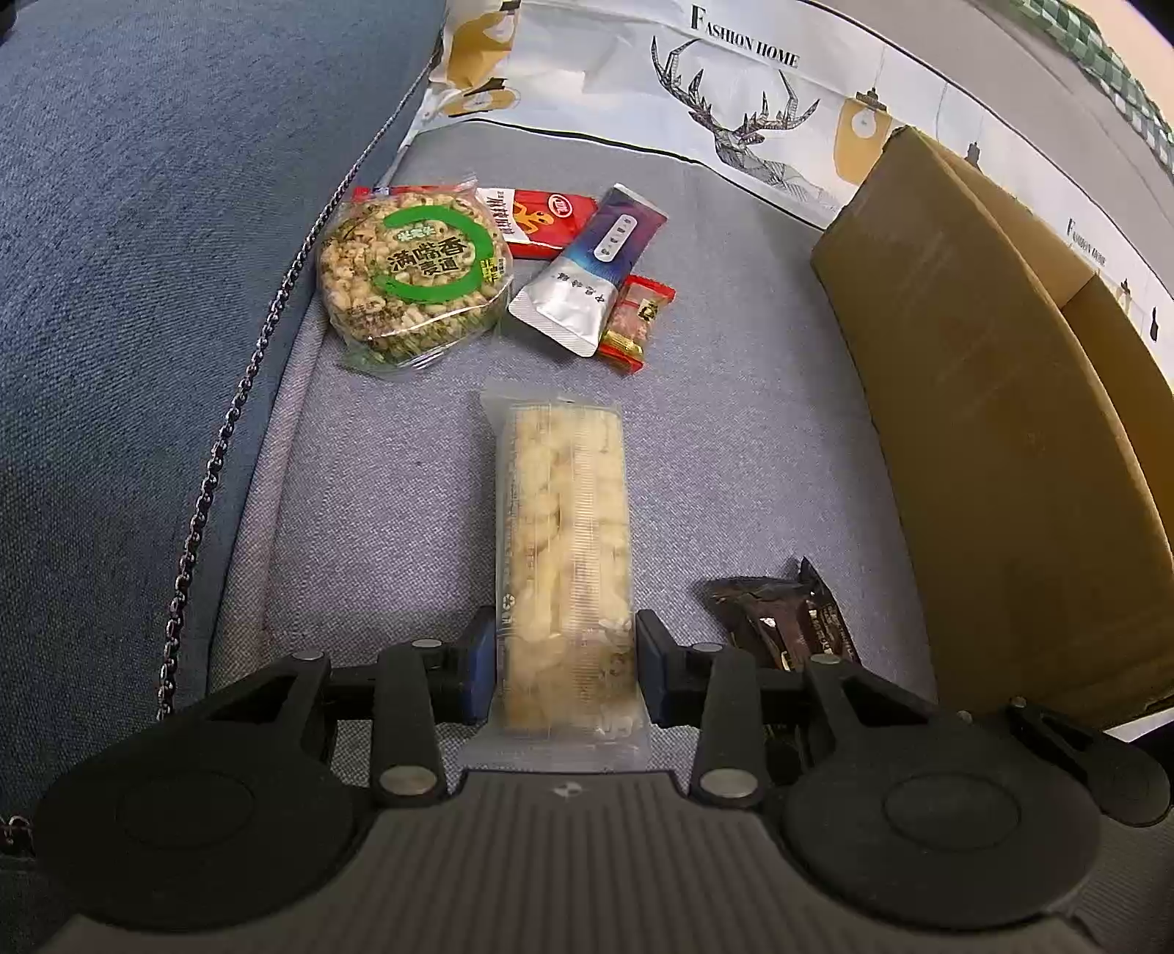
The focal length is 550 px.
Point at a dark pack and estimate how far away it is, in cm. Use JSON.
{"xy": [786, 624], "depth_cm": 17.8}
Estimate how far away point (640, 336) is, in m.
0.24
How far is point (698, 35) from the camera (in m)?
0.37
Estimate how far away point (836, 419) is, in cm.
26.3
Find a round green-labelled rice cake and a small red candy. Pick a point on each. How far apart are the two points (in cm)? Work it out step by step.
Round green-labelled rice cake: pixel (415, 283), depth ≈ 20.2 cm
Small red candy: pixel (637, 323), depth ≈ 23.8 cm
Offset in the image plane ≈ 9.2 cm
Depth offset = 23.8 - 20.2 = 3.6 cm
Straight-line distance = √(offset in the image plane² + depth offset²) = √(9.2² + 3.6²) = 9.9 cm
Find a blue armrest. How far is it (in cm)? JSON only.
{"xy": [147, 257], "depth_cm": 8.3}
